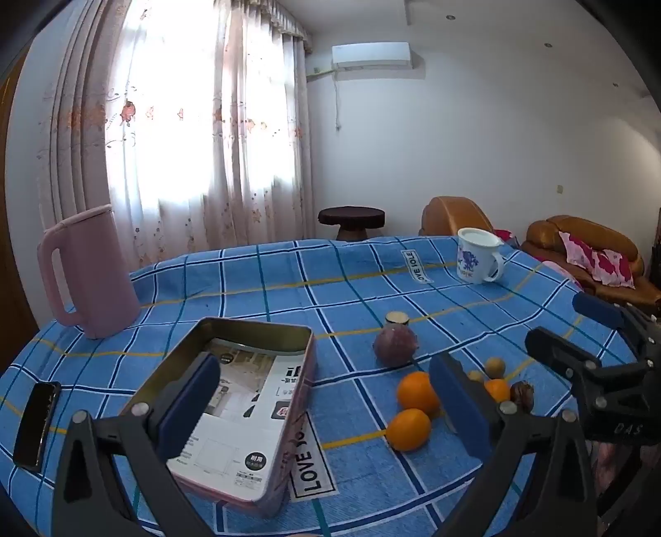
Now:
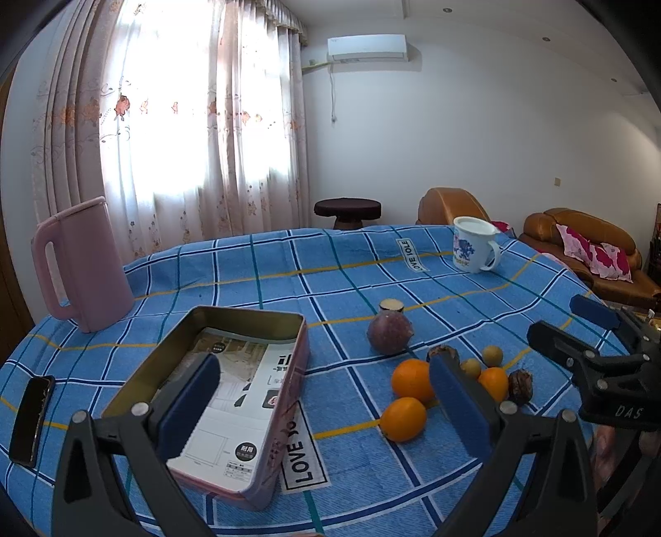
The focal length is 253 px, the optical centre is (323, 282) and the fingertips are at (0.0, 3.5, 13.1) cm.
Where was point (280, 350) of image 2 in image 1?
[288, 361]
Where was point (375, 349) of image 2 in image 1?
[381, 361]
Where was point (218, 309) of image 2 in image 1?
[226, 320]
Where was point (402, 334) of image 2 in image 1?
[407, 347]
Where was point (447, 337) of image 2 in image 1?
[451, 349]
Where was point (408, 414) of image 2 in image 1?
[413, 425]
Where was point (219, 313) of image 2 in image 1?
[227, 324]
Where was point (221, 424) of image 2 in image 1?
[230, 434]
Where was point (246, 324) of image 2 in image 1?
[253, 335]
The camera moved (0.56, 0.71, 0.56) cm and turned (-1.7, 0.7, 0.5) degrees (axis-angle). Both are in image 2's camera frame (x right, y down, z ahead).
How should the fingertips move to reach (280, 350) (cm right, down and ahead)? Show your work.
Same point in image 1: (288, 361)
Lens distortion: small
With the camera's turn undone = (288, 361) rotated by (1.7, -0.7, -0.5) degrees = (286, 353)
Disparity in x = 286 - 280 = 6 px, too small to triangulate
Depth ≈ 28.3 cm
Right of the camera ≈ -4.9 cm
Down from the camera ≈ 7.8 cm
From the fingertips = (right, down, depth) - fingertips = (-4.9, 7.8, 28.3) - (0.0, 3.5, 13.1) = (-4.9, 4.3, 15.2) cm
Would closing now pinch that exact spot? no
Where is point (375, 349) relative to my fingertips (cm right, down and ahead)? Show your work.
Same point in image 1: (381, 361)
Lens distortion: small
With the camera's turn undone = (381, 361) rotated by (1.7, -0.7, -0.5) degrees = (378, 352)
Disparity in x = 378 - 375 = 3 px, too small to triangulate
Depth ≈ 26.8 cm
Right of the camera ≈ 5.8 cm
Down from the camera ≈ 7.4 cm
From the fingertips = (right, down, depth) - fingertips = (5.8, 7.4, 26.8) - (0.0, 3.5, 13.1) = (5.8, 3.9, 13.7) cm
Would closing now pinch that exact spot? no
